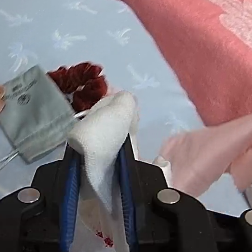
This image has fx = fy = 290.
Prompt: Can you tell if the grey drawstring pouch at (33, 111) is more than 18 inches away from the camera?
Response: nope

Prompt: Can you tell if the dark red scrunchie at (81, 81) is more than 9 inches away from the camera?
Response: yep

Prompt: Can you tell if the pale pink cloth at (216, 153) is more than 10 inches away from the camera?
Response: nope

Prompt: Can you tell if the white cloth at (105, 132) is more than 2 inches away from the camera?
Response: yep

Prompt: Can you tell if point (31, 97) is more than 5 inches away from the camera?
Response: yep

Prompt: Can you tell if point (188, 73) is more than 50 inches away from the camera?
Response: nope

